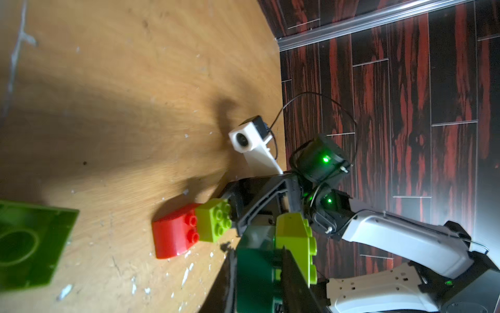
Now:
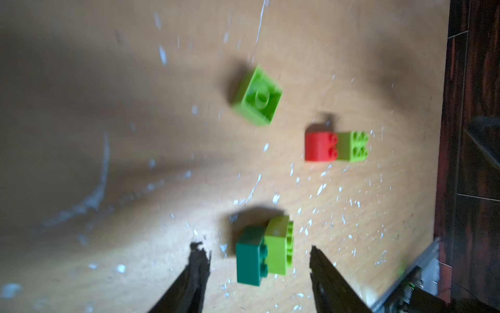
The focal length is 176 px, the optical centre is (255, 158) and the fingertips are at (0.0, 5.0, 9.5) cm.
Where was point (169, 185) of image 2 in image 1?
out of view
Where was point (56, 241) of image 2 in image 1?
out of view
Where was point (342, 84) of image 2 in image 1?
[199, 141]
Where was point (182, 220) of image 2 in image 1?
out of view
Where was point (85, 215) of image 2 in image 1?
out of view
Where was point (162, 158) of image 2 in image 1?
out of view
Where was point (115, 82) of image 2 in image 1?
out of view
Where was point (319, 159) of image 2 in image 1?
[175, 251]
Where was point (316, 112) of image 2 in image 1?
[167, 185]
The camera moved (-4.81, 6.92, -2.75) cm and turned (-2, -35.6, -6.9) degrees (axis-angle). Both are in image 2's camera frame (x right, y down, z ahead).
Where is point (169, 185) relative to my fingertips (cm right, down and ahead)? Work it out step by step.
In image 1: out of view, so can't triangulate
Estimated depth ≈ 13.2 cm
Right of the camera = (x − centre x) × depth ÷ focal length = (169 − 255) × 13.2 ÷ 176 = -6.5 cm
Down from the camera = (y − centre y) × depth ÷ focal length = (185 − 158) × 13.2 ÷ 176 = 2.0 cm
From the fingertips = (right, down, depth) − fingertips = (-6.5, 2.0, 13.2) − (0.0, 5.0, 9.5) = (-6.5, -3.0, 3.7) cm
Would closing now pinch that exact spot? no
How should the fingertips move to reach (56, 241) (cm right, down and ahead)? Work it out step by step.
In image 1: out of view, so can't triangulate
Estimated depth ≈ 10.2 cm
Right of the camera ≈ -11.6 cm
Down from the camera ≈ 4.5 cm
From the fingertips = (right, down, depth) − fingertips = (-11.6, 4.5, 10.2) − (0.0, 5.0, 9.5) = (-11.6, -0.5, 0.7) cm
Would closing now pinch that exact spot? no
